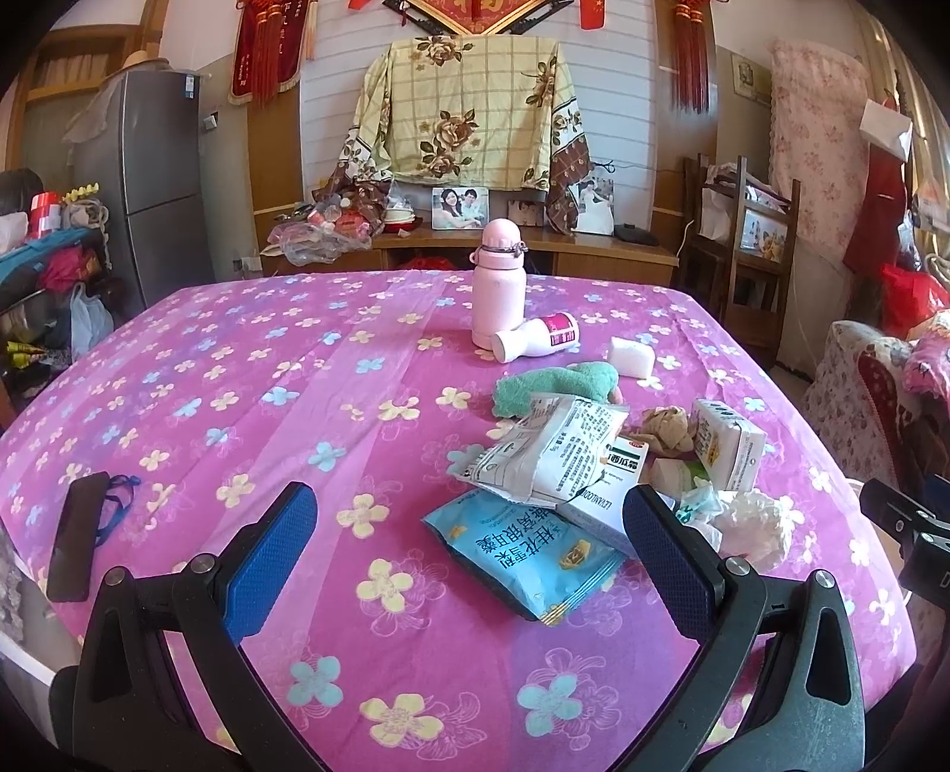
open gripper how much for the pink flask located at x=499, y=279 in cm? 6.7 centimetres
how far apart the pink flask located at x=499, y=279 and the wooden sideboard located at x=585, y=256
Give it in cm. 112.1 centimetres
Need depth of the wooden sideboard located at x=585, y=256 from the camera. Give it in cm. 137.9 centimetres
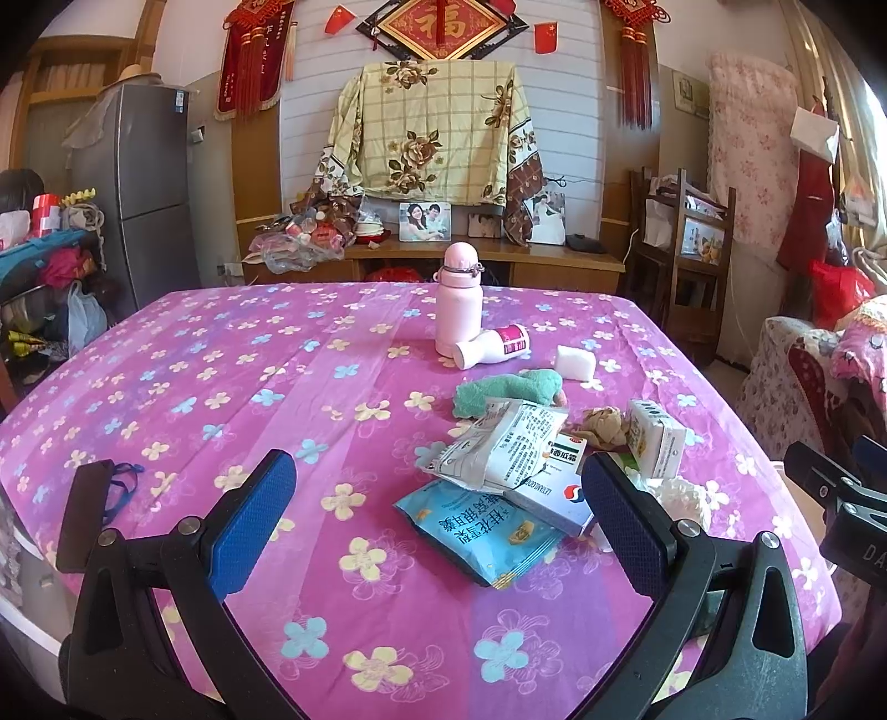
open gripper how much for the white bottle located at x=494, y=346 in cm? 4.9 centimetres
how far apart the pink flask located at x=460, y=296 and the white bottle located at x=494, y=346
Give it in cm. 8.6 centimetres
Need depth of the white bottle located at x=494, y=346 from the camera. Give it in cm. 48.1 centimetres
